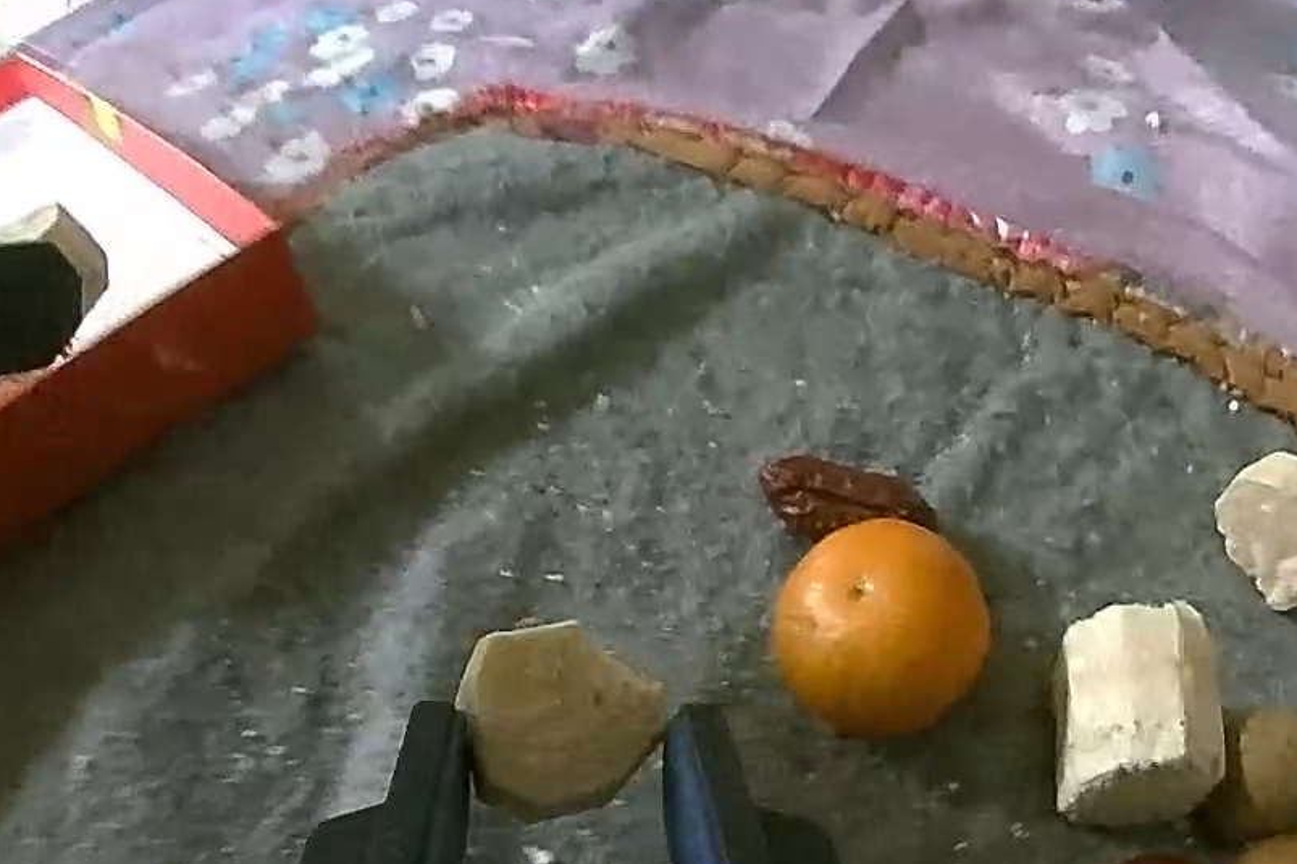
Moving the orange @ (882, 630) which way, left or right, would make it more off-centre in the picture?
Answer:
right
Suppose a caption reads 'the pale beige fruit chunk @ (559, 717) appears on the right side of the orange @ (882, 630)'. Is the caption in error?
Answer:
yes
